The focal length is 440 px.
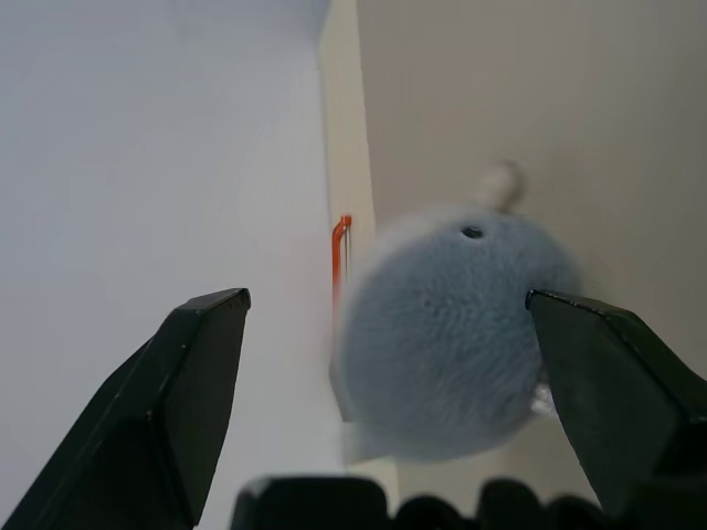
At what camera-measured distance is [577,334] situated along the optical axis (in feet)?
0.276

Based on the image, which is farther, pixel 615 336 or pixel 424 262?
pixel 424 262

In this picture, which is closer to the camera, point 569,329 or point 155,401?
point 155,401

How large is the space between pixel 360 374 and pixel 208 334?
0.044 metres

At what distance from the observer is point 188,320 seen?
0.075m

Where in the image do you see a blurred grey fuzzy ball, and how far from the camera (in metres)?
(453, 331), 0.104 metres

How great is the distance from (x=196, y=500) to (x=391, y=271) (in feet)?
0.212

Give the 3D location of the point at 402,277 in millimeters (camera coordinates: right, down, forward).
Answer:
(12, 3, 108)

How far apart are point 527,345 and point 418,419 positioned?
0.107ft

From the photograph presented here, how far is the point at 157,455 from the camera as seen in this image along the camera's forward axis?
61 mm

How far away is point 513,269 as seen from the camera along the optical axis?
0.109 m

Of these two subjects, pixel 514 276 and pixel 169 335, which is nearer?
pixel 169 335

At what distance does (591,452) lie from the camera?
7.9cm

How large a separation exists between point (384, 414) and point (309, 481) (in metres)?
0.056

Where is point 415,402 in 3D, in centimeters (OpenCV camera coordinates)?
(1.5, 3.4, 10.8)

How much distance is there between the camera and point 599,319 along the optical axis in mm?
76

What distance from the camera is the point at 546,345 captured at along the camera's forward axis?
0.098m

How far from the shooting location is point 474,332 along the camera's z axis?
0.342 ft
